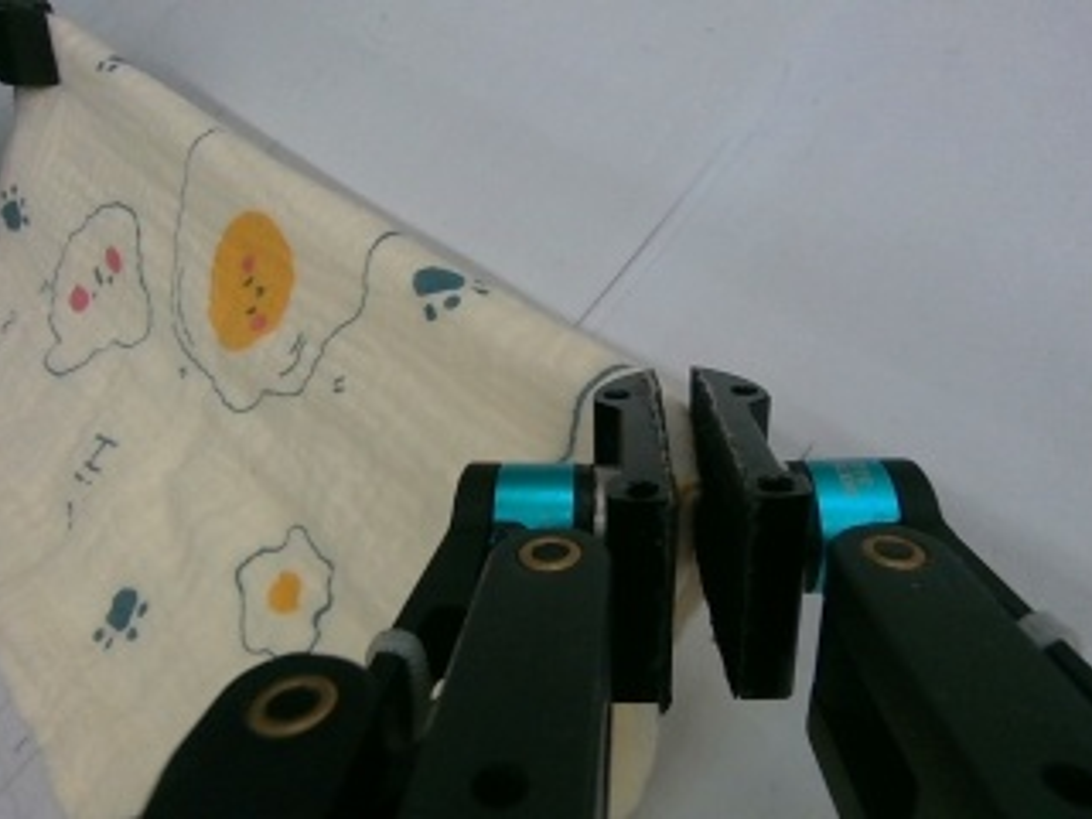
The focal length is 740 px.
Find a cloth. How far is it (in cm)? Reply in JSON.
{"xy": [196, 394], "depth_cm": 20.7}
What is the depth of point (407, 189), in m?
0.209
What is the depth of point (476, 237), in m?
0.192
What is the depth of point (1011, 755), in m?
0.047
